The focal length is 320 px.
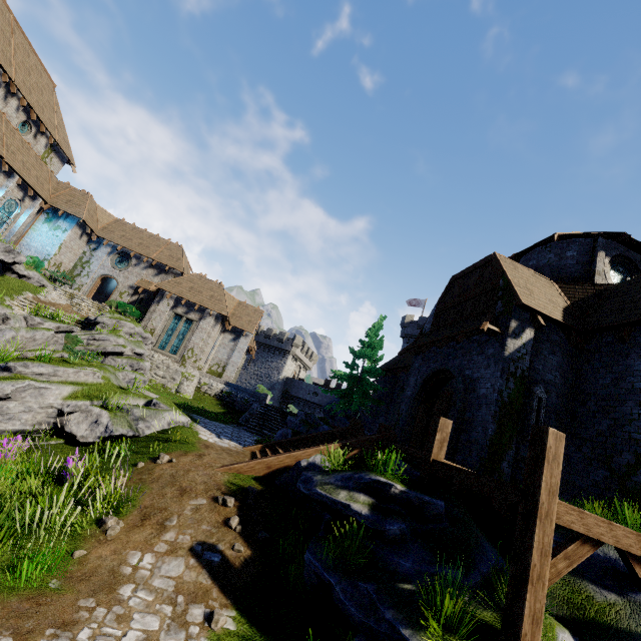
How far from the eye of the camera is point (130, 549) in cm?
623

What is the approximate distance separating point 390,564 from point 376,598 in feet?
2.46

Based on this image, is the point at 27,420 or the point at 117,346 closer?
the point at 27,420

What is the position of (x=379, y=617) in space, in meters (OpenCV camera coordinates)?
(0.91, 4.63, 5.00)

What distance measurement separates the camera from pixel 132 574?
5.75 m

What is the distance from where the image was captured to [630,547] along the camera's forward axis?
16.8ft

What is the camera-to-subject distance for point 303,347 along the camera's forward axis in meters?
55.1

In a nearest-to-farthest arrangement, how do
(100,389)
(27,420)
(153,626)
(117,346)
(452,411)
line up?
(153,626) < (27,420) < (100,389) < (452,411) < (117,346)

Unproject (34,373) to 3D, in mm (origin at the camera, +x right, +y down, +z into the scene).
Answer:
(-9619, 1769, 10781)

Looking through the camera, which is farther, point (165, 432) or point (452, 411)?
point (452, 411)

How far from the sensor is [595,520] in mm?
5070

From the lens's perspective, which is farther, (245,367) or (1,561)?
(245,367)

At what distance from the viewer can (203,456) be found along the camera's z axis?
393 inches

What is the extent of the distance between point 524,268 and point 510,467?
27.7ft

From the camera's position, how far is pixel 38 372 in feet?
35.5

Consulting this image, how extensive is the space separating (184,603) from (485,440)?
8.74 m

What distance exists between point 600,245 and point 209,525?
60.3 ft

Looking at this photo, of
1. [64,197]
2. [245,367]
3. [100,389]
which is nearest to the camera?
[100,389]

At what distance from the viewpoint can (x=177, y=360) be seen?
91.9 feet

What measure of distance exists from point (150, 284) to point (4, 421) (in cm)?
2411

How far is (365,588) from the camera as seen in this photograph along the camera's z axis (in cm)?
543

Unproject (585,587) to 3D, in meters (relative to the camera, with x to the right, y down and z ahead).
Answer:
(5.17, 5.21, 6.25)

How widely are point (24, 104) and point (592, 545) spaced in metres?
40.2
